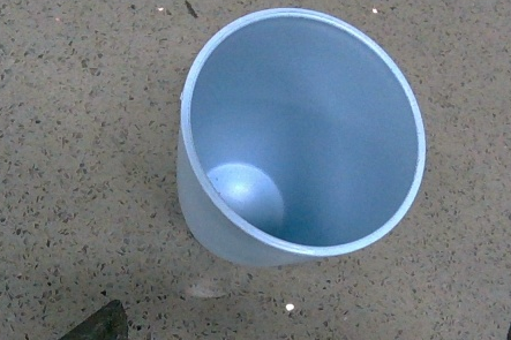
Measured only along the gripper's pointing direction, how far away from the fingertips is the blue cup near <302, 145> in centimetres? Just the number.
12.2
